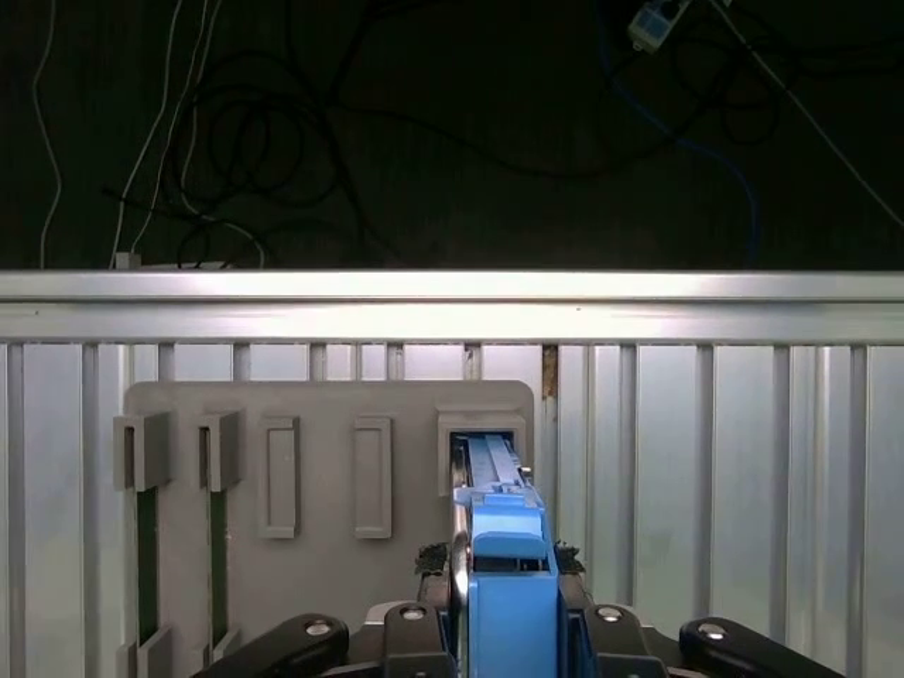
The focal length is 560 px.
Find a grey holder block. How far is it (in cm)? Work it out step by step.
Pixel: (372, 455)
Opposite edges: (372, 417), (372, 538)
Apparent size = 538 - 417 = 121 px
True size ≈ 5.9 cm
Distance from the camera = focal length × true size / apparent size = 560 × 5.9 / 121 = 27.3 cm
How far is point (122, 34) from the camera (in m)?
1.141
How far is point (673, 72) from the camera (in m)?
1.108
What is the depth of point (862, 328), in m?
0.286
